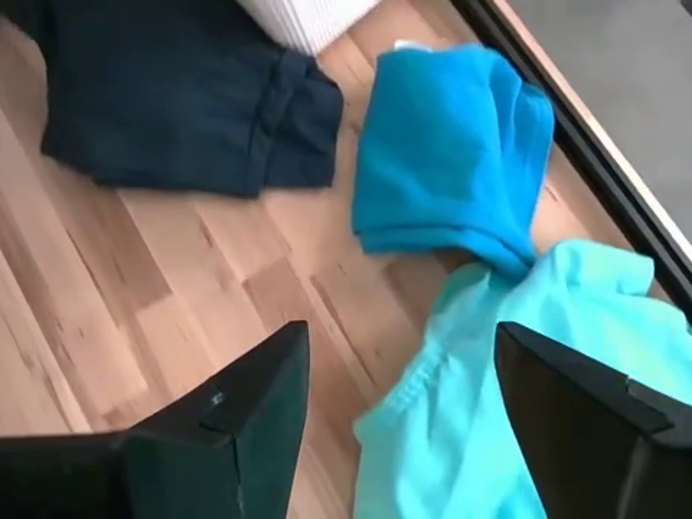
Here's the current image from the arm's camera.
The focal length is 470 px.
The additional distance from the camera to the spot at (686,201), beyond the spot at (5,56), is 95.1 centimetres.
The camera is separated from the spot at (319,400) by 33.2 centimetres.
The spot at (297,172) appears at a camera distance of 36.1 centimetres.
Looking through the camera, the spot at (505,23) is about 39.1 centimetres away.
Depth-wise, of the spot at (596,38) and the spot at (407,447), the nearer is the spot at (407,447).
